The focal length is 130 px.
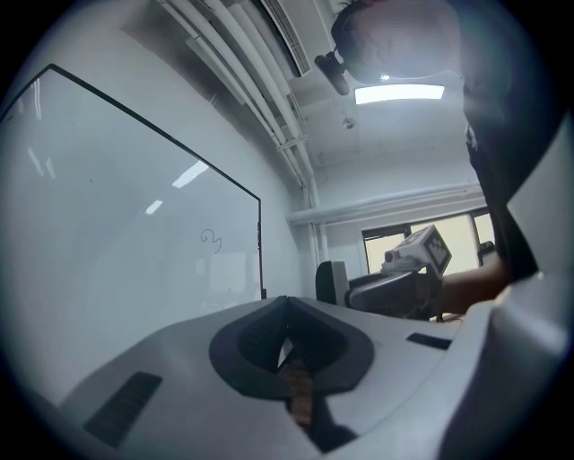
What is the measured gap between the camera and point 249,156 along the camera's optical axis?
1416 millimetres

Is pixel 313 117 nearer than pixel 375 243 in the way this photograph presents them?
Yes

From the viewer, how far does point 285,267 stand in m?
1.805

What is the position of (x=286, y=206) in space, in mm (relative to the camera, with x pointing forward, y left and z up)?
(2221, 22, 396)

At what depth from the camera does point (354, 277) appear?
2002 millimetres

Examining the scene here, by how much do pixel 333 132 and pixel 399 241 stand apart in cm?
224.7

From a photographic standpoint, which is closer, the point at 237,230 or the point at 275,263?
the point at 237,230

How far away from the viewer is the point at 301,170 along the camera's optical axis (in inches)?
91.98

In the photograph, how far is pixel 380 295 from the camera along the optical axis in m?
0.131

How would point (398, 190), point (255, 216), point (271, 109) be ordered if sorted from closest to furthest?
point (255, 216) → point (271, 109) → point (398, 190)

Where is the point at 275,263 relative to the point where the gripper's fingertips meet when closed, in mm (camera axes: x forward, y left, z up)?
(1454, 150, -344)

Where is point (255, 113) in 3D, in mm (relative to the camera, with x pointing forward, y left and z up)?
(1130, 339, 1208)

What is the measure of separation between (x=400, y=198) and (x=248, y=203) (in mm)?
2029

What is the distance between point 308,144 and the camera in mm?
2173

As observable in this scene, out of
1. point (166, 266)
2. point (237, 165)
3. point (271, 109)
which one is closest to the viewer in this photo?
point (166, 266)

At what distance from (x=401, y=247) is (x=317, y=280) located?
0.163 meters

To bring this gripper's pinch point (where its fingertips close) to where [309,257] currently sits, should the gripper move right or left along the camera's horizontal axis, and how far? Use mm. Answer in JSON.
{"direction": "right", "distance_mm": 384}

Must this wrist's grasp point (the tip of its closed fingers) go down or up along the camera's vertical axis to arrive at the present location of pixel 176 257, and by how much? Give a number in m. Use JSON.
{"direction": "down", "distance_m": 0.035}

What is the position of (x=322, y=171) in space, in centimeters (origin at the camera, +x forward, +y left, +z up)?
(245.4, -66.8, 113.9)

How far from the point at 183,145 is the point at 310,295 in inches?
96.50

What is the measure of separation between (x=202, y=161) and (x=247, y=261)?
53.0 cm

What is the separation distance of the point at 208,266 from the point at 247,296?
0.280 metres

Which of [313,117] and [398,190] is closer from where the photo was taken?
[313,117]

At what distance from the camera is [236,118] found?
1.228 meters

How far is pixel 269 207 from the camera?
1663 millimetres

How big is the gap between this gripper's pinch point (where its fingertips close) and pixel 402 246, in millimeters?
206

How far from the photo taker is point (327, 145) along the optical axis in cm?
224.6
